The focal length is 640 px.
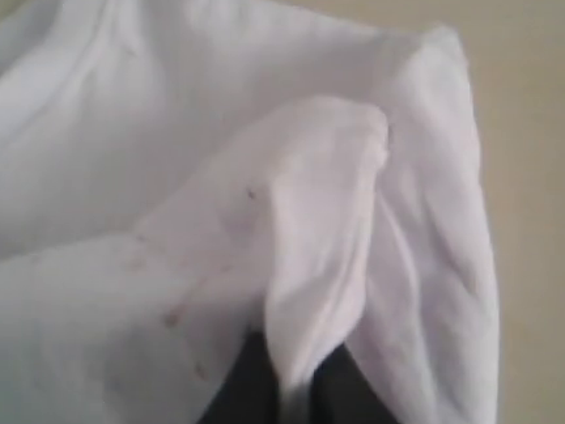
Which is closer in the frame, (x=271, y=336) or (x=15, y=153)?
(x=271, y=336)

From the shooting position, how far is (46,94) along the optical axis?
191 millimetres

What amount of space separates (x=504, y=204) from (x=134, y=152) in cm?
10.1

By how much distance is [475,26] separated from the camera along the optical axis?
18.9 centimetres

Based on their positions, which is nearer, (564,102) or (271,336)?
(271,336)

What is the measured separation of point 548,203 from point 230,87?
8.9cm

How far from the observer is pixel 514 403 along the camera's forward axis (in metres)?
0.14

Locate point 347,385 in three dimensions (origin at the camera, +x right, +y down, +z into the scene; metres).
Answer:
(0.009, 0.025, 0.094)

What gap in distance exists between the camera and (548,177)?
166mm

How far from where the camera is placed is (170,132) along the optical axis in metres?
0.18

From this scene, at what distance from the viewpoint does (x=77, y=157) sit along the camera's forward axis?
185 mm

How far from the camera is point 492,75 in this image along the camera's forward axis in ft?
0.60

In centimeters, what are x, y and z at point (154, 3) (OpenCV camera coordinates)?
(-3.8, -6.2, 19.3)

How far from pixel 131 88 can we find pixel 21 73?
0.106ft

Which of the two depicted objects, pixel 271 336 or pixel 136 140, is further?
pixel 136 140

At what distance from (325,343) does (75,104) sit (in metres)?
0.12

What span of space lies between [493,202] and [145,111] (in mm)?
99

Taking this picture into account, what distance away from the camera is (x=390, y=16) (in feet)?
0.65

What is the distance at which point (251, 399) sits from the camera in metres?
0.09

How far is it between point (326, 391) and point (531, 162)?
4.10 inches

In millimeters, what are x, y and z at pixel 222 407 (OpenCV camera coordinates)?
(-8, 27, 89)
